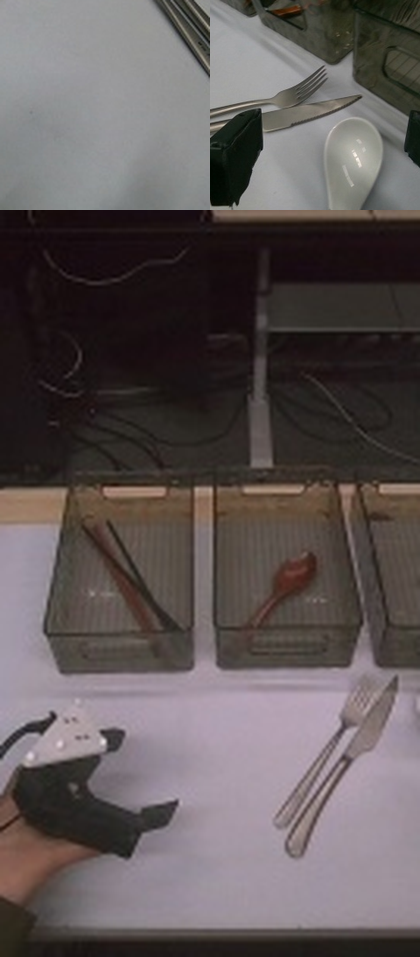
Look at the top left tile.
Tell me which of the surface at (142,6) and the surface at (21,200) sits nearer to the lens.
Of the surface at (142,6) and the surface at (21,200), the shallower in depth is the surface at (21,200).
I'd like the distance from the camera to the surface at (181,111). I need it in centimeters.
The camera is separated from the surface at (181,111) by 17.8 cm.
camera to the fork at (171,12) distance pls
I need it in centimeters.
From the lens, the fork at (171,12) is about 22.9 cm away.
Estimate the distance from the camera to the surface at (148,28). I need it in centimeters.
From the viewpoint of this photo, the surface at (148,28) is 21.8 cm away.
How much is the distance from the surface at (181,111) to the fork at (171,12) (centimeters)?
A string stretched from the surface at (181,111) to the fork at (171,12) would measure 8.5 cm.
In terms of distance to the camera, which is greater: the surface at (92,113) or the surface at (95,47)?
Of the surface at (92,113) and the surface at (95,47), the one sitting further away is the surface at (95,47).
